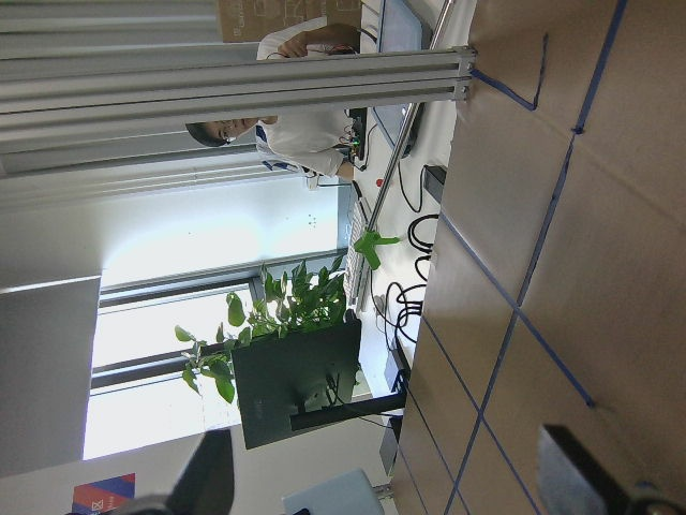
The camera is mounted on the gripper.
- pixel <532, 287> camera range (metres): 0.623
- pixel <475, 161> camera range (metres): 0.699
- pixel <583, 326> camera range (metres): 0.544
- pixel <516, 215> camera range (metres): 0.631
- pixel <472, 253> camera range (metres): 0.753
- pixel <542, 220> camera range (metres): 0.582
